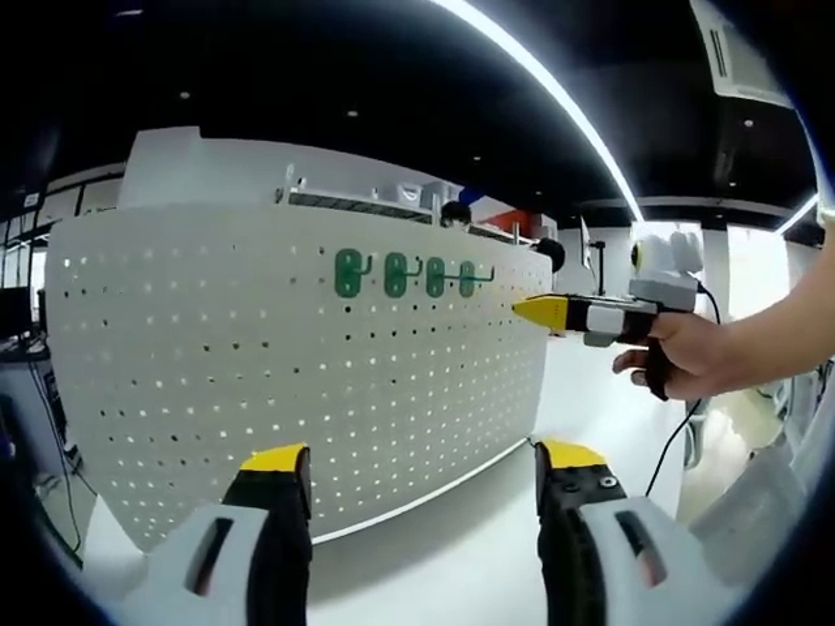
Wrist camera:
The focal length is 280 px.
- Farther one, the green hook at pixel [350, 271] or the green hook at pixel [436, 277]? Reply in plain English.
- Comparing the green hook at pixel [350, 271] with the green hook at pixel [436, 277], the object at greater depth is the green hook at pixel [436, 277].
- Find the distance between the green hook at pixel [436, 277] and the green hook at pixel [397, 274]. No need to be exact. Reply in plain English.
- The real-world distance between the green hook at pixel [436, 277] and the green hook at pixel [397, 274] is approximately 5 cm.
